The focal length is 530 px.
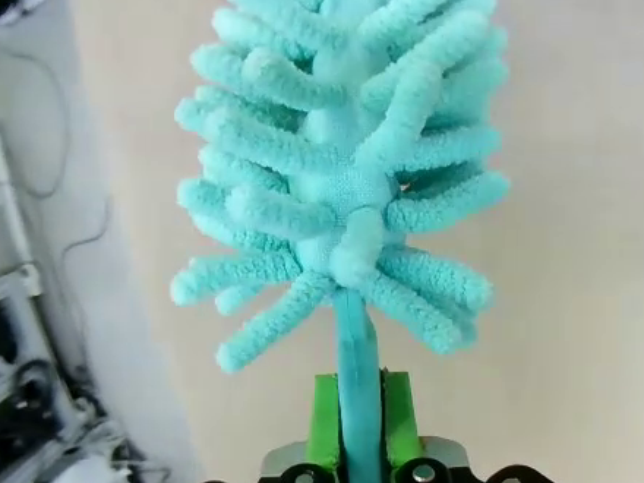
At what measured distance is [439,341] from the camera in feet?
0.398

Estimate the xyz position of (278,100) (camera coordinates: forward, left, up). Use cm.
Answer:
(10.4, 0.9, 2.8)

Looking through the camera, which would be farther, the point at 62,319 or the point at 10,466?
the point at 62,319

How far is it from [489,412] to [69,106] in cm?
148.7

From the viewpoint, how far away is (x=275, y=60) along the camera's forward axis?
0.100 metres

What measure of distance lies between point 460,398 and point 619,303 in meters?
0.103

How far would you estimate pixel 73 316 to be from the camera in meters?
1.641

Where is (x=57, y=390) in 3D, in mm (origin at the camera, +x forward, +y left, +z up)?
(1566, 885, -473)

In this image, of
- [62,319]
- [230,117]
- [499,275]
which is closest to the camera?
[230,117]

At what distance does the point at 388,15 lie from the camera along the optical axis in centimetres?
10.4

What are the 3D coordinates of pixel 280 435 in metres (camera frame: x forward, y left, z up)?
(0.333, 0.029, -0.127)

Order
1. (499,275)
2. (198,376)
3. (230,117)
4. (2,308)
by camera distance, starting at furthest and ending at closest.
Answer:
1. (2,308)
2. (198,376)
3. (499,275)
4. (230,117)

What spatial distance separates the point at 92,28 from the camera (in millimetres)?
288

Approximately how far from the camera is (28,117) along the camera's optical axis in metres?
1.467

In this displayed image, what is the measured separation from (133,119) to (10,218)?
158.0cm

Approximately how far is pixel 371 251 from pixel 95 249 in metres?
1.577

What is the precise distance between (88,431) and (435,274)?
6.174ft

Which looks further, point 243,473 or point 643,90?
point 243,473

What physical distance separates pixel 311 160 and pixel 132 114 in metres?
0.229

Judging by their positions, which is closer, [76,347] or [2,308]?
[2,308]

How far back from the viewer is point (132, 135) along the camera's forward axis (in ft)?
0.988

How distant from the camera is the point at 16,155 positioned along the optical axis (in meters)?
1.529

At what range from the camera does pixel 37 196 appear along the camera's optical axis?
5.070ft
